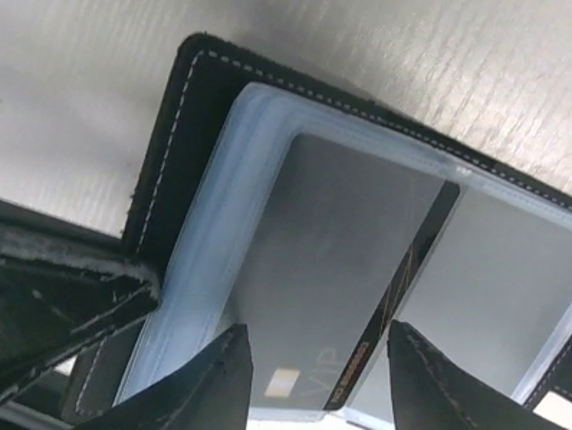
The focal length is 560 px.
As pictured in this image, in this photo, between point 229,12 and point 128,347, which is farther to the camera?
point 229,12

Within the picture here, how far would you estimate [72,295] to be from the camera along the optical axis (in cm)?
11.6

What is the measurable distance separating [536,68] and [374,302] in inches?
3.34

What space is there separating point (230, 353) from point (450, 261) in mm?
86

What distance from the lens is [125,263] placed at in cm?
12.3

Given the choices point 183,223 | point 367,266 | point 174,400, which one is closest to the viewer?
point 174,400

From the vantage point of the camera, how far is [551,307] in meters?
0.182

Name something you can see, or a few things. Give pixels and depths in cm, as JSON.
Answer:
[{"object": "bluish sleeves", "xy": [509, 296], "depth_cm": 18.1}, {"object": "grey credit card", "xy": [324, 252], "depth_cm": 15.4}]

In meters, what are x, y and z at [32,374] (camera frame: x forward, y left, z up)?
(0.117, 0.052, -0.033)

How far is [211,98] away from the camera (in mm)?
124

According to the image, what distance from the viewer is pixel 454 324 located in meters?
0.182

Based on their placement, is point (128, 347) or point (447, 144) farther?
point (447, 144)

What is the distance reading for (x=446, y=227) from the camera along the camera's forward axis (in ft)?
0.559

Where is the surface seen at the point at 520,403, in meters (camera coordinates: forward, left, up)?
(0.193, -0.085, -0.067)

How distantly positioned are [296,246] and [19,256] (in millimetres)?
67

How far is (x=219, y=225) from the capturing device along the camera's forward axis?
5.22 inches

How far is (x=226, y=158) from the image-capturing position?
127mm

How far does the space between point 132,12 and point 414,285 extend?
11.4 centimetres
